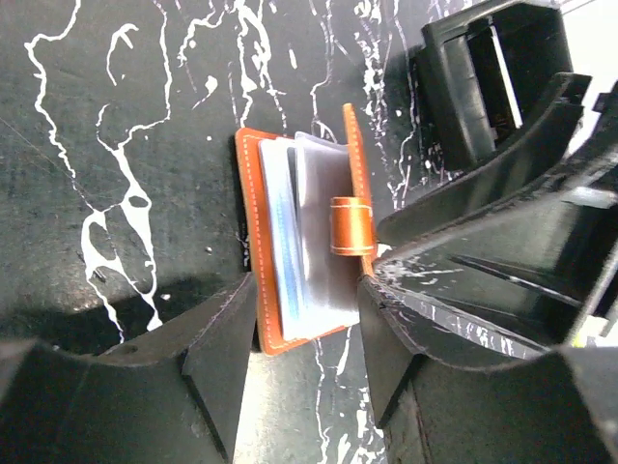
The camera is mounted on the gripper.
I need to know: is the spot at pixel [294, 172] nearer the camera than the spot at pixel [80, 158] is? no
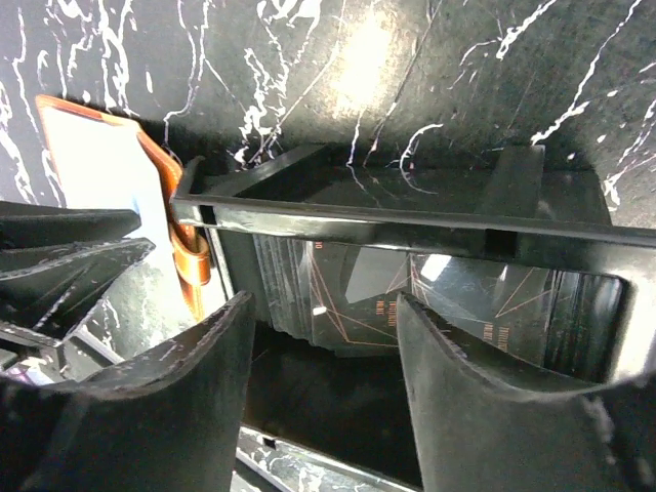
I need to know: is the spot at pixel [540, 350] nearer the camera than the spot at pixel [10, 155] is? yes
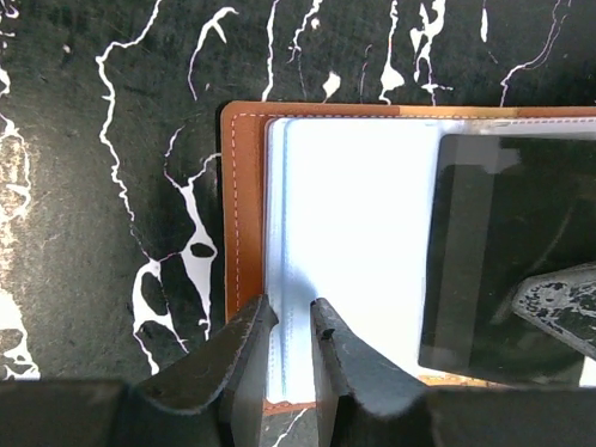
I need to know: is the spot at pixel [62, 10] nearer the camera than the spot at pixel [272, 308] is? yes
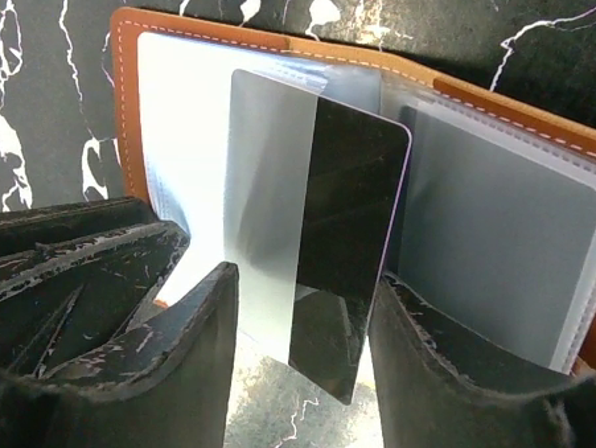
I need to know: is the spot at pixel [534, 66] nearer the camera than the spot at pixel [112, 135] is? yes
